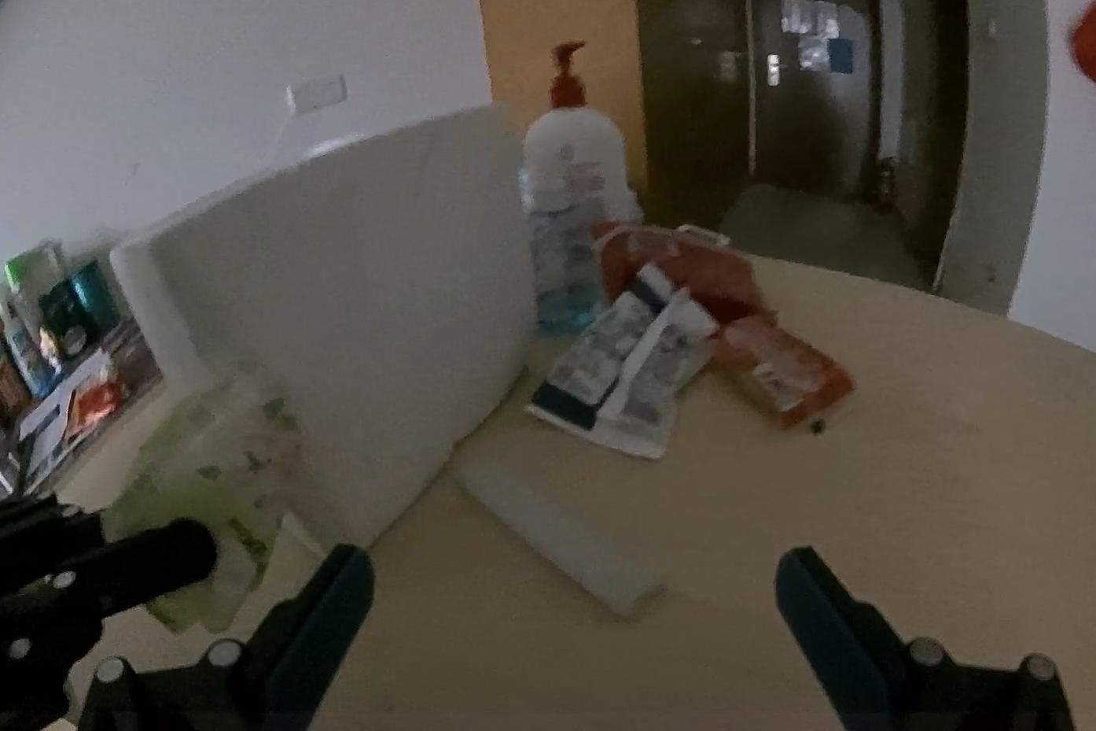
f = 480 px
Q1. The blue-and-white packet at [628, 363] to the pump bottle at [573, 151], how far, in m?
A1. 0.178

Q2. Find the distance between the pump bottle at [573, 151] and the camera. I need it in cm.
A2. 32.0

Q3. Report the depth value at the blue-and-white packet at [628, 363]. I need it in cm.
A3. 26.2

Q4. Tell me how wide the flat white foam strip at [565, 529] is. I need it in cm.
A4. 2.4

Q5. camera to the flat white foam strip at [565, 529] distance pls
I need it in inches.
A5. 8.1

